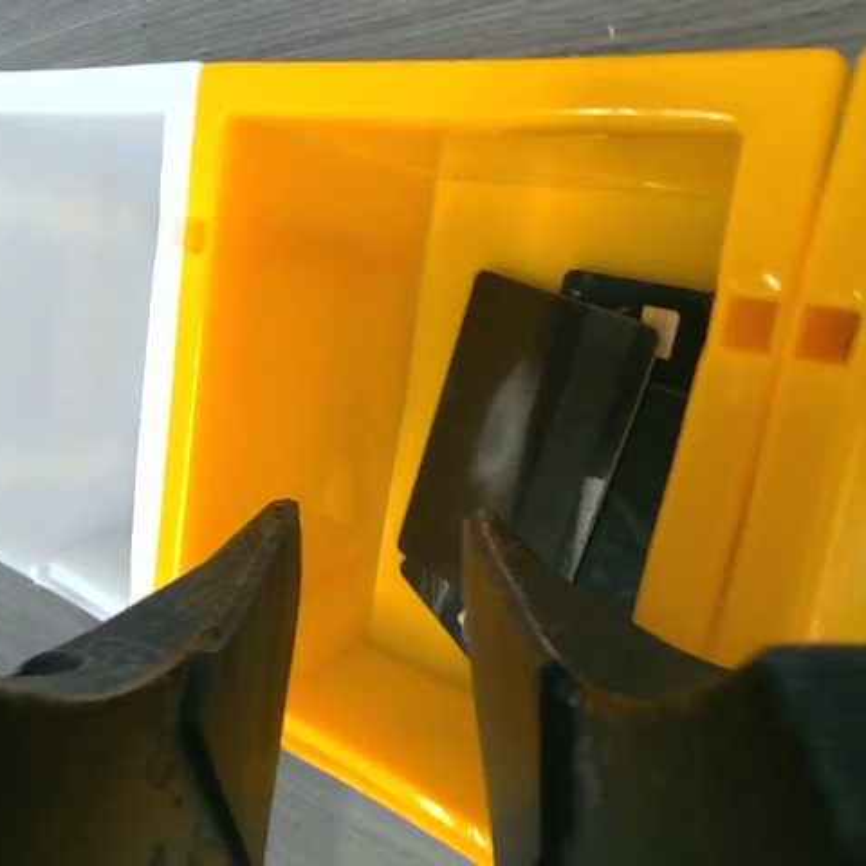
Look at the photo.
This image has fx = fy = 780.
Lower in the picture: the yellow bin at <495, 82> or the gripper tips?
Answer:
The gripper tips.
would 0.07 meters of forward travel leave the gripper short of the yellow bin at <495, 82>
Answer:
No.
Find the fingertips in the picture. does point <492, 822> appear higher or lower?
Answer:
Lower.
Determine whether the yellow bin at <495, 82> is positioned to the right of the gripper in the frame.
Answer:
Yes.
